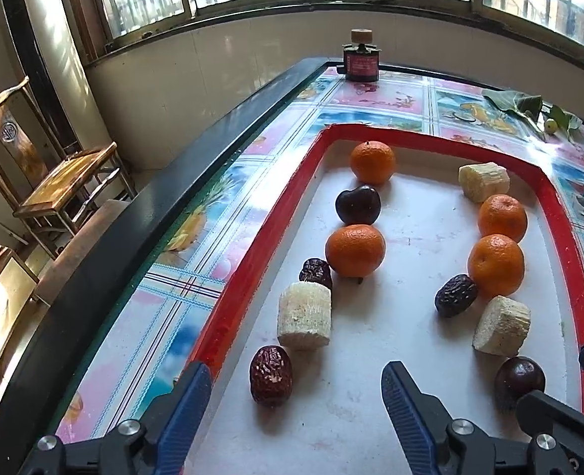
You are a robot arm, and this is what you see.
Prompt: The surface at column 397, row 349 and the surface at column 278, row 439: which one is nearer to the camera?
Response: surface at column 278, row 439

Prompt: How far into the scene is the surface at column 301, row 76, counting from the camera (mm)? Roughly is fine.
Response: 473

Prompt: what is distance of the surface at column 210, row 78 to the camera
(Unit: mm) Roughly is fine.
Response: 1288

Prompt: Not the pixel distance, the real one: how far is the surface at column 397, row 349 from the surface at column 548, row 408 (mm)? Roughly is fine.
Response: 84

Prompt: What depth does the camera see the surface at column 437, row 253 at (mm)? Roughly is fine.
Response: 183

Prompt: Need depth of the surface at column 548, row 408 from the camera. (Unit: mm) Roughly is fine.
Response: 68

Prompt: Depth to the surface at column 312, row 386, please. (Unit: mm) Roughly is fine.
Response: 135

